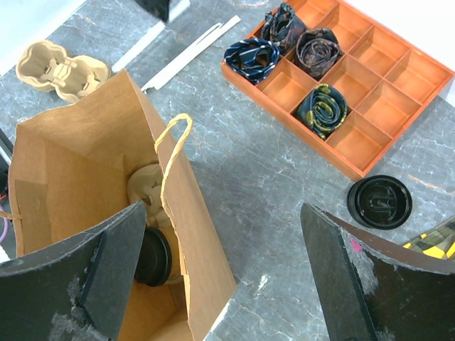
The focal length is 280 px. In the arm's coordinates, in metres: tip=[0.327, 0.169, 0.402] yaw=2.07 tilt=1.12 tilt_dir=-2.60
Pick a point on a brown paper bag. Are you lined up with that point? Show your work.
Brown paper bag: at (78, 152)
Spot straight below the gripper: (243, 233)
Gap right in the picture ≈ -0.206 m
Gap up in the picture ≈ 0.098 m
Picture right, in the arm's axes = (cos(yaw), sin(yaw)) = (cos(2.07), sin(2.07)) = (-0.479, 0.878)
Picture up, in the arm's axes = (-sin(yaw), cos(yaw)) = (-0.878, -0.479)
Move = gap right × picture right + gap up × picture up = -0.206 × (-0.479, 0.878) + 0.098 × (-0.878, -0.479) = (0.013, -0.228) m
New position = tip + move = (0.327, 0.169) + (0.013, -0.228) = (0.340, -0.059) m
Length of the move = √(0.013² + (-0.228)²) = 0.228 m
Lined up (within 0.02 m)? 0.228 ≥ 0.02, so no
